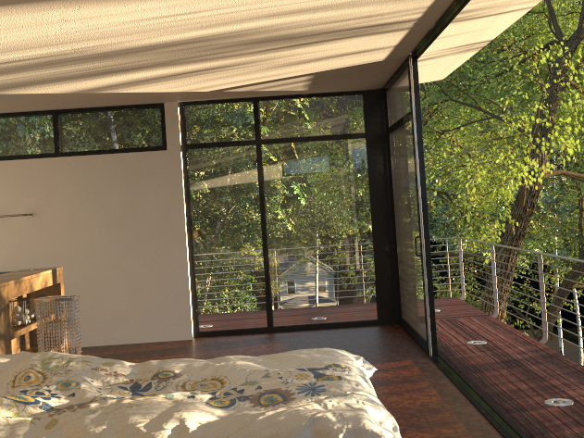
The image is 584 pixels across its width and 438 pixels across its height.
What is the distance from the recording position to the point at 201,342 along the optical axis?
8342 millimetres

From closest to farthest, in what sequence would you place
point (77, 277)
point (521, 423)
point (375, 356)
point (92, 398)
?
point (92, 398), point (521, 423), point (375, 356), point (77, 277)

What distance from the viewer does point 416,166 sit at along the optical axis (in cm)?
675

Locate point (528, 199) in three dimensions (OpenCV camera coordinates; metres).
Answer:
(3.42, -0.28, 11.80)

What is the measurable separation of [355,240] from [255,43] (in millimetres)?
4105

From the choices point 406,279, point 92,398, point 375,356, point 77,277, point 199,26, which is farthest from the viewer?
point 77,277

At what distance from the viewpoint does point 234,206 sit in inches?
340

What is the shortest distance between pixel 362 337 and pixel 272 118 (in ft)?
8.08

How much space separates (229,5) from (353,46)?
2.03 m

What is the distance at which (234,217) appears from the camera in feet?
28.3

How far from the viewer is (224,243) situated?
8639 mm

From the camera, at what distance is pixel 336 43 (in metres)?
5.41

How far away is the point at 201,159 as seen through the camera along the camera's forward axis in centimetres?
862

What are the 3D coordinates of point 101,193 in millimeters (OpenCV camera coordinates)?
(-1981, -262, 8519)

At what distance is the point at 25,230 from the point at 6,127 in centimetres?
110

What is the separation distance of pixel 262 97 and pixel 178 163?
44.3 inches

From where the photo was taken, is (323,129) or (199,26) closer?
(199,26)

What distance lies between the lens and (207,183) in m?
8.63

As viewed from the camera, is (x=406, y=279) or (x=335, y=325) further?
(x=335, y=325)

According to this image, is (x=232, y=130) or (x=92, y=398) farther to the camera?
(x=232, y=130)

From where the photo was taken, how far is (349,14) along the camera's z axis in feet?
15.1

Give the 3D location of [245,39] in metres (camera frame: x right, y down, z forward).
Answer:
(-0.26, -1.03, 4.65)

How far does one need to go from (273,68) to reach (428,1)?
4.82 ft
